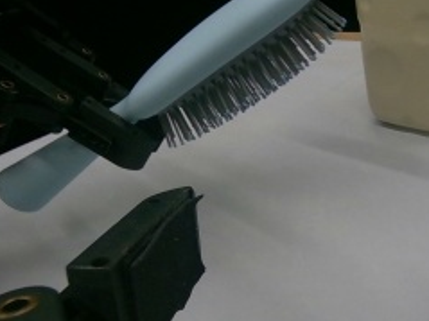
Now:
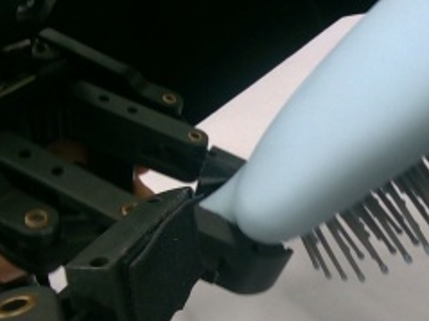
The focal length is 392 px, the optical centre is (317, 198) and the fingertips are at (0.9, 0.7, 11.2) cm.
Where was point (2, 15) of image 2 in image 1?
out of view
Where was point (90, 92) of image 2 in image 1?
[35, 33]
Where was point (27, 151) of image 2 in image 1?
out of view
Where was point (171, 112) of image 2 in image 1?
[88, 59]
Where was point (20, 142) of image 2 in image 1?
out of view
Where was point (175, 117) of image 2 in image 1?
[90, 62]
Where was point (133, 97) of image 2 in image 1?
[63, 44]
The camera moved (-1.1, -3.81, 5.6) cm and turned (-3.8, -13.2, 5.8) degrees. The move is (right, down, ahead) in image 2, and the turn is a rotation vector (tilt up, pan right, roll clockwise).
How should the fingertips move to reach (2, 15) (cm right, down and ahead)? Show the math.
Match in image 1: out of view, so can't triangulate
Depth by eye ≈ 9.9 cm
Right of the camera = (x − centre x) × depth / focal length = (2 − 317) × 9.9 / 392 = -8.0 cm
Down from the camera = (y − centre y) × depth / focal length = (15 − 198) × 9.9 / 392 = -4.6 cm
Offset = (right, down, depth) − fingertips = (-8.0, -4.6, 9.9) − (0.9, 0.7, 11.2) = (-8.9, -5.3, -1.3) cm
Between the fingers? no
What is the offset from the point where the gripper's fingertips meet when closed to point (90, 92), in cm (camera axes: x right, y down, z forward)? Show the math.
Match in image 1: (35, 33)
Lens distortion: small
Without the rotation = (35, 33) rotated by (3.8, 13.2, -5.8) degrees = (135, 47)
Shift in x = 135 − 90 = 45 px
Pixels from centre = 135 − 317 = -182 px
Depth = (focal length × move right − pixels from centre × move ahead) / shift = (392 × (-1.1) − (-182) × 5.6) / 45 = (-431.2 − (-1019.2)) / 45 = 588 / 45 = 13.1 cm
Right of the camera = (x − centre x) × depth / focal length = (90 − 317) × 13.1 / 392 = -7.6 cm
Down from the camera = (y − centre y) × depth / focal length = (92 − 198) × 13.1 / 392 = -3.5 cm
Offset = (right, down, depth) − fingertips = (-7.6, -3.5, 13.1) − (0.9, 0.7, 11.2) = (-8.5, -4.2, 1.9) cm
Between the fingers? no
